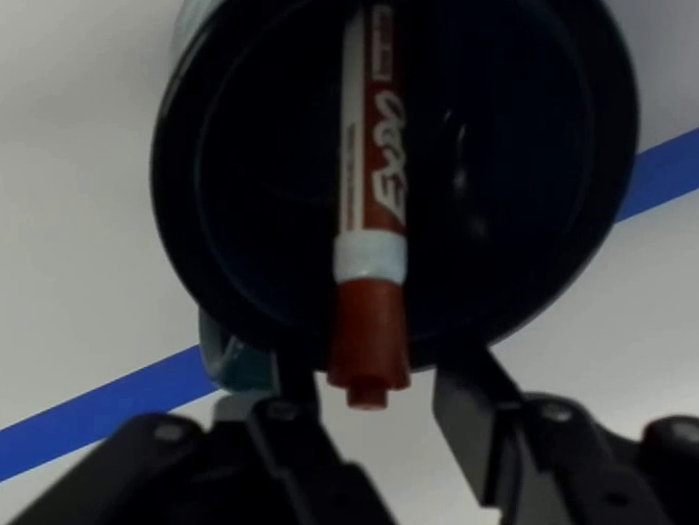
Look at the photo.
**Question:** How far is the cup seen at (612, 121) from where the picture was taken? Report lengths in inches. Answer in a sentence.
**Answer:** The cup seen at (612, 121) sits about 6.8 inches away.

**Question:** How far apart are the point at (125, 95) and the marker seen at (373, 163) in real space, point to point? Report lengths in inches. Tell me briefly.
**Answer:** About 3.7 inches, straight-line.

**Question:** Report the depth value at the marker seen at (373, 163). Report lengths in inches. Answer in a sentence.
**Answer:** It's 7.4 inches away.

